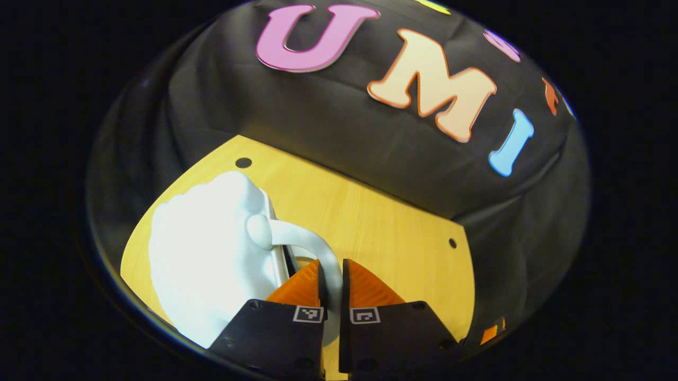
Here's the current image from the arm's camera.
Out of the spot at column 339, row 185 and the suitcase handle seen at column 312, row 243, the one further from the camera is the spot at column 339, row 185.
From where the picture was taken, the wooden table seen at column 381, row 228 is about 47.2 cm away.
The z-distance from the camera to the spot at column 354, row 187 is 55.0 cm.
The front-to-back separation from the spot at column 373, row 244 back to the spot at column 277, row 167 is 7.0 cm.
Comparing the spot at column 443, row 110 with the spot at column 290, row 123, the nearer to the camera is the spot at column 443, row 110.
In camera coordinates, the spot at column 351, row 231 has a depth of 43.3 cm.
